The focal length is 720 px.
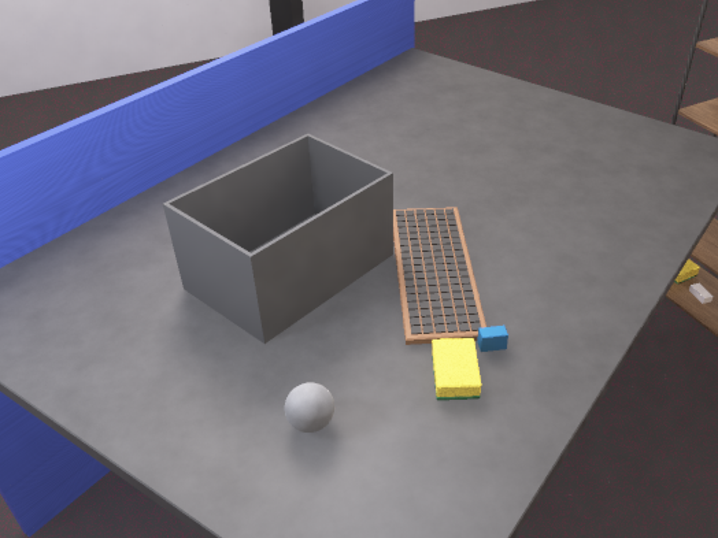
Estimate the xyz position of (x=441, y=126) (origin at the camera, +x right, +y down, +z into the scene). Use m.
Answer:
(0.194, -0.333, 1.674)

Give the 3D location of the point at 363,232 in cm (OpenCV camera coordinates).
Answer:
(0.9, -6.2, 120.3)

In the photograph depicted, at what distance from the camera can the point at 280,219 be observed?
52.62 inches

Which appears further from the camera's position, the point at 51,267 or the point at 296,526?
the point at 51,267

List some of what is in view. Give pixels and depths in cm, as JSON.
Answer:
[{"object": "keyboard", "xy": [435, 277], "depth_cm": 121.9}, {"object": "block", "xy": [492, 338], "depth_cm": 108.2}, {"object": "sponge", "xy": [455, 368], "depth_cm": 103.4}, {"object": "ball", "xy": [308, 407], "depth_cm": 95.4}]

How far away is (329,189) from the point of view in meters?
1.33

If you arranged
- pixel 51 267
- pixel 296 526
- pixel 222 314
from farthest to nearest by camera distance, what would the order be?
1. pixel 51 267
2. pixel 222 314
3. pixel 296 526

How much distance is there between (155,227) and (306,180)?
0.960ft

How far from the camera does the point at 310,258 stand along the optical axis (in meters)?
1.13

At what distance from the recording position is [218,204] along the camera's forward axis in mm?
1212

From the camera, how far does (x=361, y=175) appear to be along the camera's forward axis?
1.25 meters

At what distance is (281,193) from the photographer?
4.299ft

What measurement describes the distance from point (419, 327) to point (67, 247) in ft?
2.16

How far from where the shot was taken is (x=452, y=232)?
4.327 ft

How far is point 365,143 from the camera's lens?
63.76 inches

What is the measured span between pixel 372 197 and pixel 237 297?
265 mm

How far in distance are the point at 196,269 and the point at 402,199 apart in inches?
17.91
